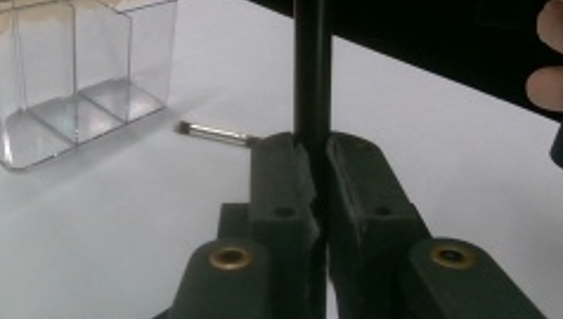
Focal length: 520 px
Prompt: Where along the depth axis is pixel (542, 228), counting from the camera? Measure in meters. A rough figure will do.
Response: approx. 0.36 meters

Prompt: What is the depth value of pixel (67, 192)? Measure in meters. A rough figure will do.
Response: approx. 0.29 meters

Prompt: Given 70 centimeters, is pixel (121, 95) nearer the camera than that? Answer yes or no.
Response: yes

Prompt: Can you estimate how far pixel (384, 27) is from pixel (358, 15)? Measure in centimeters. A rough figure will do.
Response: approx. 5 centimeters

